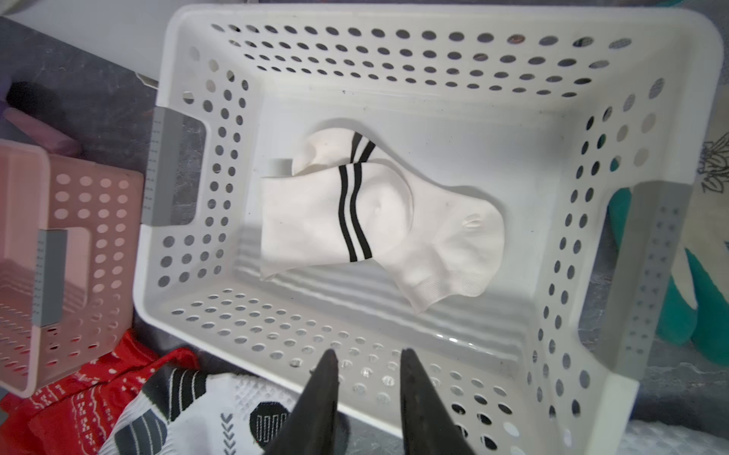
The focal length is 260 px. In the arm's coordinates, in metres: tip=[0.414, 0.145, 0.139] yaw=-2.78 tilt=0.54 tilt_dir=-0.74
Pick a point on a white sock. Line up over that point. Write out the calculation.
White sock: at (338, 214)
Spot straight below the gripper: (403, 292)
Gap right in the image ≈ -0.055 m
Gap up in the image ≈ 0.057 m
Image right, in the arm's axes = (cos(yaw), sin(yaw)) = (cos(-2.78), sin(-2.78)) = (-0.935, -0.354)
Image up, in the arm's axes = (-sin(yaw), cos(yaw)) = (0.354, -0.935)
Move = gap right * image right + gap up * image up = -0.055 * (-0.935, -0.354) + 0.057 * (0.354, -0.935) = (0.072, -0.034) m
New position = tip + move = (0.414, 0.145) + (0.072, -0.034) = (0.486, 0.111) m
Distance to move = sqrt(0.072^2 + (-0.034)^2) = 0.080 m
Lined up before moving (within 0.02 m)? 0.080 >= 0.02, so no
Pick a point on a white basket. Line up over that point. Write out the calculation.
White basket: at (492, 143)
Spot straight below the gripper: (403, 292)
Gap right in the image ≈ 0.065 m
Gap up in the image ≈ 0.106 m
Image right, in the arm's axes = (cos(yaw), sin(yaw)) = (cos(-2.78), sin(-2.78)) = (-0.935, -0.354)
Image up, in the arm's axes = (-sin(yaw), cos(yaw)) = (0.354, -0.935)
Move = gap right * image right + gap up * image up = 0.065 * (-0.935, -0.354) + 0.106 * (0.354, -0.935) = (-0.023, -0.122) m
New position = tip + move = (0.414, 0.145) + (-0.023, -0.122) = (0.391, 0.023) m
Distance to move = sqrt((-0.023)^2 + (-0.122)^2) = 0.124 m
Lined up before moving (within 0.02 m)? 0.124 >= 0.02, so no
